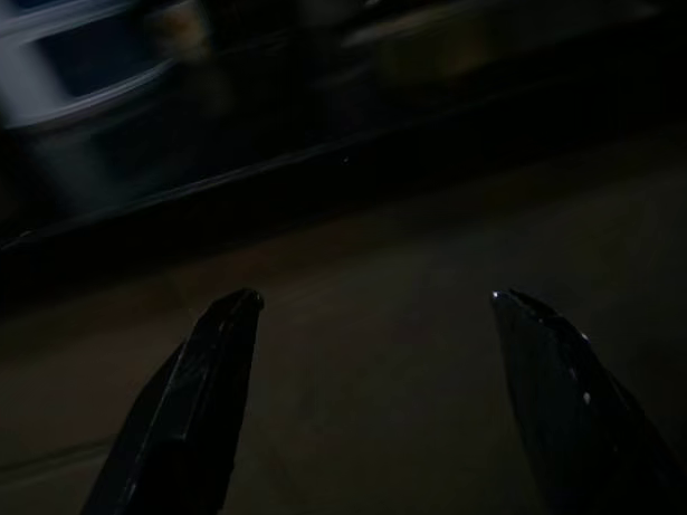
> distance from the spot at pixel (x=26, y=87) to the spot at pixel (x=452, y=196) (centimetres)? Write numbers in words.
fifty-four centimetres
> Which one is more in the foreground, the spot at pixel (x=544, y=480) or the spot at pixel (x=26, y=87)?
the spot at pixel (x=544, y=480)
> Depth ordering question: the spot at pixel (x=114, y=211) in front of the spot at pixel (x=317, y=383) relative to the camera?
yes
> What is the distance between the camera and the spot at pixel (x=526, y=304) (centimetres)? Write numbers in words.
ten centimetres
